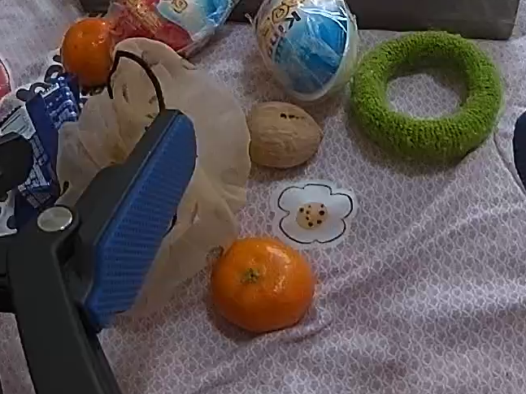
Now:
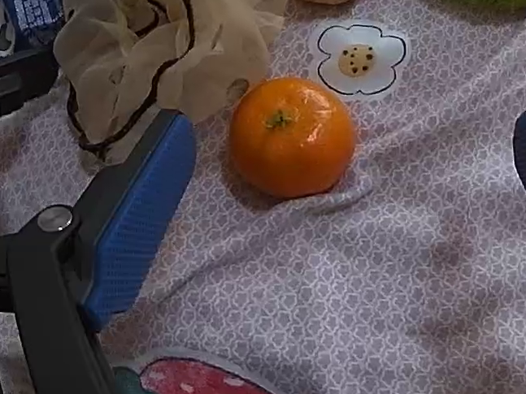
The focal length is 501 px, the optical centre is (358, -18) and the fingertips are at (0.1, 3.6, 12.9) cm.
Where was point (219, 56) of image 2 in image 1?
[198, 226]
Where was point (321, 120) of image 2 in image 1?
[285, 273]
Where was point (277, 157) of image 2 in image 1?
[251, 303]
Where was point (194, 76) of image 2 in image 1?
[179, 247]
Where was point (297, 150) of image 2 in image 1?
[267, 297]
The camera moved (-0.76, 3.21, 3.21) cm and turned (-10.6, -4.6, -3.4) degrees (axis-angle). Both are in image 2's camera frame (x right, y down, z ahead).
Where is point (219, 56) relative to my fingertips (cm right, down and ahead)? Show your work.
Match in image 1: (198, 226)
Lens distortion: too large to triangulate
Depth ≈ 13.6 cm
Right of the camera ≈ -3.9 cm
Down from the camera ≈ 2.1 cm
Offset = (right, down, depth) - fingertips = (-3.9, 2.1, 13.6) - (0.1, 3.6, 12.9) = (-4.0, -1.5, 0.7) cm
If I closed now, would that point be between the fingertips? maybe
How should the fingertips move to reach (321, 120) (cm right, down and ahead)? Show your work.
Match in image 1: (285, 273)
Lens distortion: too large to triangulate
Depth ≈ 14.0 cm
Right of the camera = (x - centre x) × depth / focal length = (321 - 358) × 14.0 / 501 = -1.0 cm
Down from the camera = (y - centre y) × depth / focal length = (120 - (-18)) × 14.0 / 501 = 3.9 cm
Offset = (right, down, depth) - fingertips = (-1.0, 3.9, 14.0) - (0.1, 3.6, 12.9) = (-1.1, 0.3, 1.1) cm
If I closed now, would that point be between the fingertips? maybe
